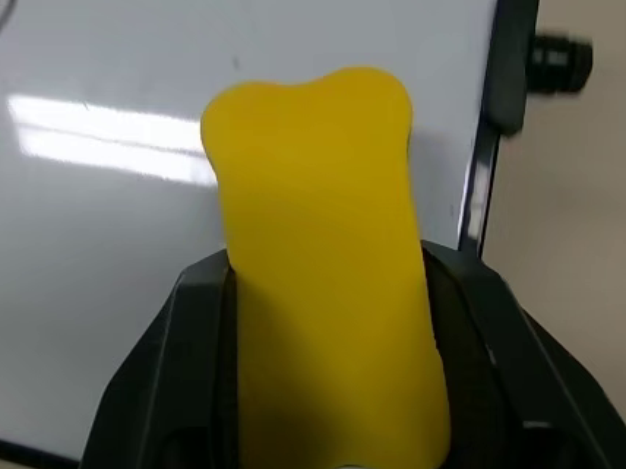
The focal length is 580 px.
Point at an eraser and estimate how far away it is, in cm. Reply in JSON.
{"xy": [326, 281], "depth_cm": 8.7}
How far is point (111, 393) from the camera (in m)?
0.066
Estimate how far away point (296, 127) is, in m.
0.097
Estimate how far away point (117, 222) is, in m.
0.139
